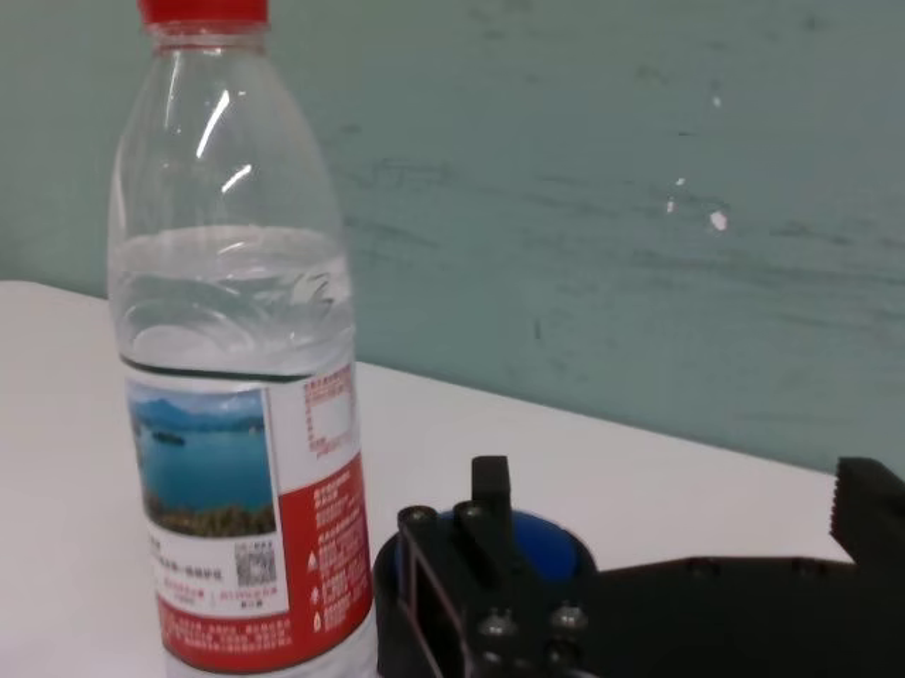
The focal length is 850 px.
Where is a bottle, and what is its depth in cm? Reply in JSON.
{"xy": [231, 290], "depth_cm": 21.2}
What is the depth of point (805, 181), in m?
0.41
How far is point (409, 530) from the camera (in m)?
0.14
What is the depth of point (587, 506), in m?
0.41
